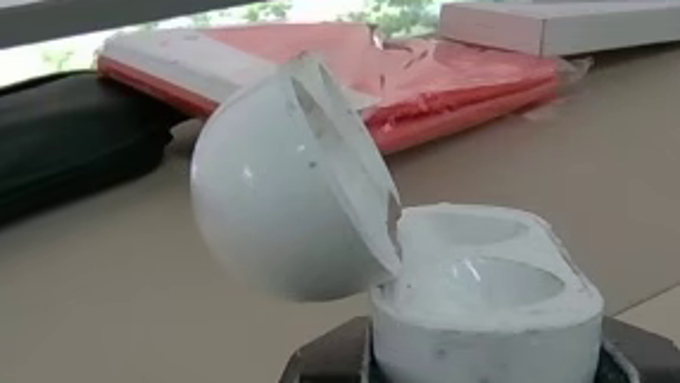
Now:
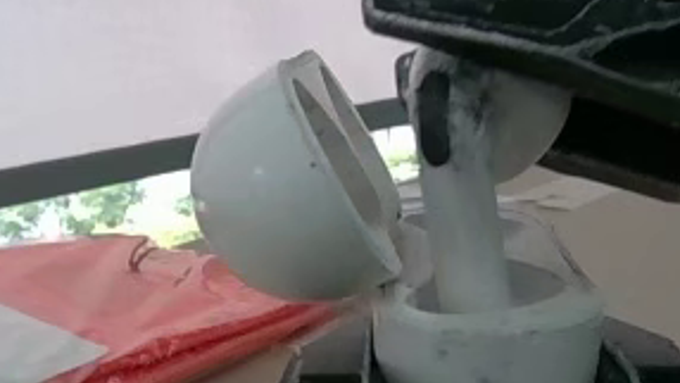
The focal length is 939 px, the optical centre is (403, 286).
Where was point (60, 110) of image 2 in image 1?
out of view
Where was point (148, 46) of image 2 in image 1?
out of view
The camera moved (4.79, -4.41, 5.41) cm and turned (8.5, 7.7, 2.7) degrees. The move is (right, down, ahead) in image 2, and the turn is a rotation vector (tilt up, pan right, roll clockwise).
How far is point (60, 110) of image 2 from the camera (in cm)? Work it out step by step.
Same point in image 1: out of view, so can't triangulate
Depth by eye ≈ 70.6 cm
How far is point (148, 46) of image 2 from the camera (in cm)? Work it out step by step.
Same point in image 1: out of view, so can't triangulate
Depth by eye ≈ 74.8 cm
